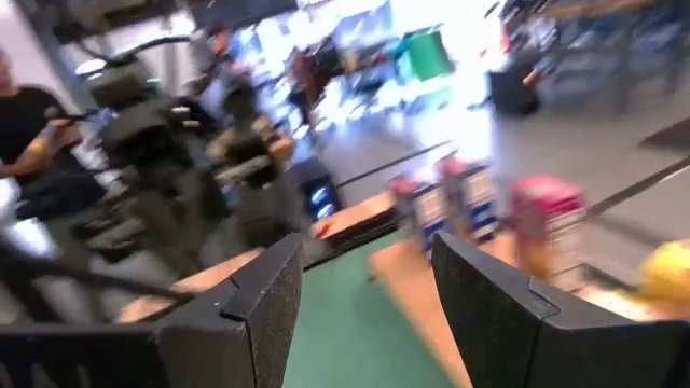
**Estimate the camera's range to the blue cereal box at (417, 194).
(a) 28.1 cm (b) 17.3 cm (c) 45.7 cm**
c

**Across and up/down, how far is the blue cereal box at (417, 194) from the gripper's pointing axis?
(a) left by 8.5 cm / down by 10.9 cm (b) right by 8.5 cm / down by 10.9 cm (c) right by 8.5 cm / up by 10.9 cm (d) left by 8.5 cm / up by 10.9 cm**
b

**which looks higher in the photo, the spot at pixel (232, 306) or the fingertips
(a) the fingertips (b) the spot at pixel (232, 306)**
a

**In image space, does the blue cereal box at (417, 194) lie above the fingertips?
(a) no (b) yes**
b

